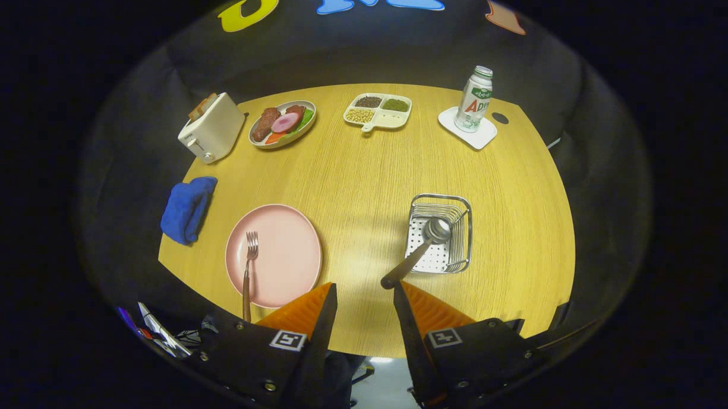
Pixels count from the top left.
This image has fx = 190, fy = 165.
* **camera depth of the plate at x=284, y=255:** 29.8 centimetres
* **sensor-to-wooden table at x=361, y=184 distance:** 35.3 centimetres
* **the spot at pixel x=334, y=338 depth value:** 22.5 centimetres
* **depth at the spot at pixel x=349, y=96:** 50.5 centimetres
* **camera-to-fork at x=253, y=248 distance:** 30.9 centimetres
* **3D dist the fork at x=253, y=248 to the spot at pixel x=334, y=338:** 22.7 centimetres
